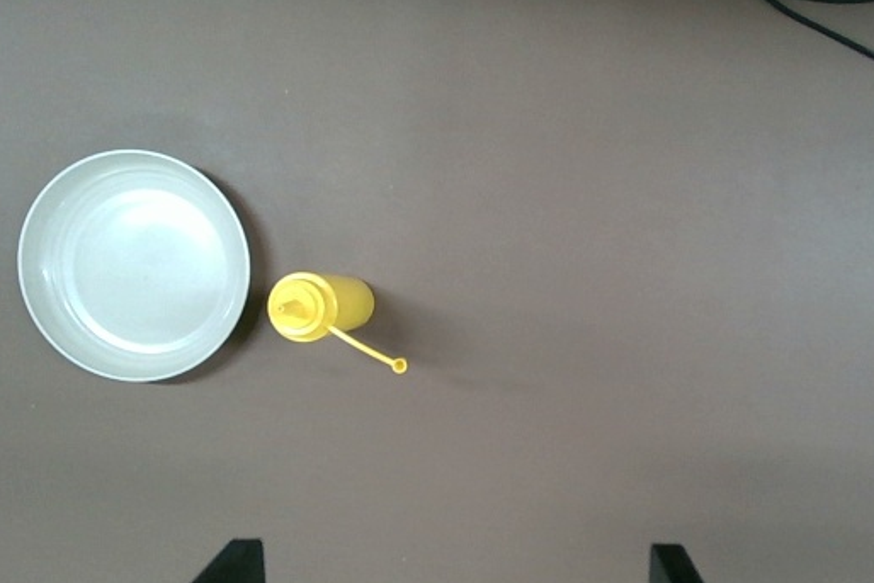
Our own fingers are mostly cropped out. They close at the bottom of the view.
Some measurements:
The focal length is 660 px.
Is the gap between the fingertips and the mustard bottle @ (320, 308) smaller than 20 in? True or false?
True.

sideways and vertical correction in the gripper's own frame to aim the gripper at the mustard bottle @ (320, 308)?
Left: 4.3 in, then up: 1.3 in.

